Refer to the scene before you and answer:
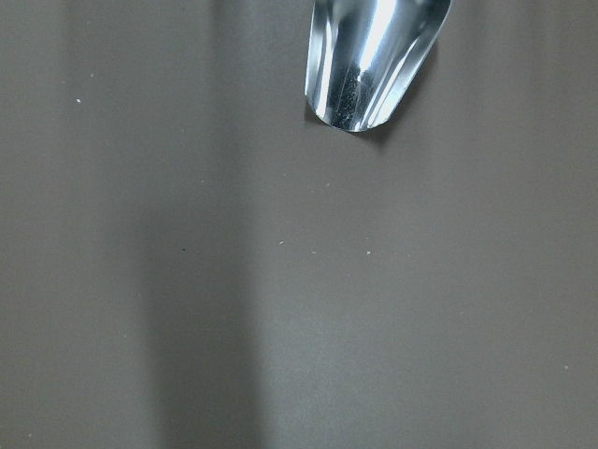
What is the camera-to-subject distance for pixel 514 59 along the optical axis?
34.4cm

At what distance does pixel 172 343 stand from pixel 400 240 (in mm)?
205

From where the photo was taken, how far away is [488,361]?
35.3 cm

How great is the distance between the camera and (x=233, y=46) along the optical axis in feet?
1.136

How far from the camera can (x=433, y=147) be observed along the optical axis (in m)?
0.347

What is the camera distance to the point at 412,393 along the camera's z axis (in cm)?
35.5

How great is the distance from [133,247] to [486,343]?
0.980 ft

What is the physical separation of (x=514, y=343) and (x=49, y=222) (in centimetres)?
39.2

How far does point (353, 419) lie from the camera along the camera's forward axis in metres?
0.356

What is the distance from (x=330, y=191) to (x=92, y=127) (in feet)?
0.654

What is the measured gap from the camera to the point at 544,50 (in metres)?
0.343

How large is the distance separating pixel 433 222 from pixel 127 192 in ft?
0.816

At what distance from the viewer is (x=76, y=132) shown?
1.146 ft

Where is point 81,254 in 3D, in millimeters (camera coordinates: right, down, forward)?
(-178, 26, 353)

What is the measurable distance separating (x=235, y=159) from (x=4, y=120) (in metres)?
0.191

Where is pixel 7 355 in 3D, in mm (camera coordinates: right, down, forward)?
(-243, 110, 356)

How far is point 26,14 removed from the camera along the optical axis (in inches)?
13.64

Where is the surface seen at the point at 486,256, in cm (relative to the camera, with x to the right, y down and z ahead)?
(15.1, 2.7, 35.0)
